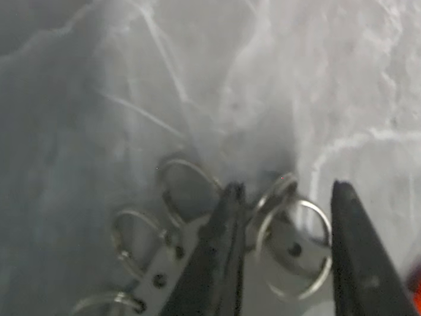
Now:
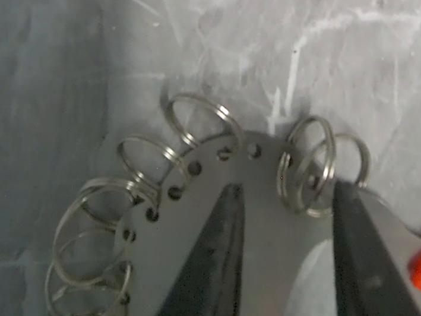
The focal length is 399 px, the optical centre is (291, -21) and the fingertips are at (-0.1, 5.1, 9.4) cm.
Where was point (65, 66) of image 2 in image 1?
[92, 188]
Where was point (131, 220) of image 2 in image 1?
out of view
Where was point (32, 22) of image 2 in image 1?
[59, 146]
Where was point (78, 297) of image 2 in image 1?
out of view
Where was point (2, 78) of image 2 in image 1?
[28, 202]
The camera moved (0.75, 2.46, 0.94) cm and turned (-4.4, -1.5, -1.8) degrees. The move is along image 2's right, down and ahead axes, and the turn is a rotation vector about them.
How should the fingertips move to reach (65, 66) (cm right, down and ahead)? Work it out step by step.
Same point in image 1: (92, 188)
Lens distortion: small, but non-square pixels can throw off triangulation
Depth by eye ≈ 12.0 cm
Right of the camera ≈ -6.8 cm
Down from the camera ≈ 2.4 cm
From the fingertips = (right, down, depth) - fingertips = (-6.8, 2.4, 12.0) - (-0.1, 5.1, 9.4) = (-6.7, -2.7, 2.6) cm
If I closed now, would that point be between the fingertips? no
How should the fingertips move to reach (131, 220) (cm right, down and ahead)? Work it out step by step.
Same point in image 1: out of view, so can't triangulate
Depth by eye ≈ 12.0 cm
Right of the camera ≈ -4.8 cm
Down from the camera ≈ 6.7 cm
From the fingertips = (right, down, depth) - fingertips = (-4.8, 6.7, 12.0) - (-0.1, 5.1, 9.4) = (-4.7, 1.6, 2.6) cm
If I closed now, would that point be between the fingertips? no
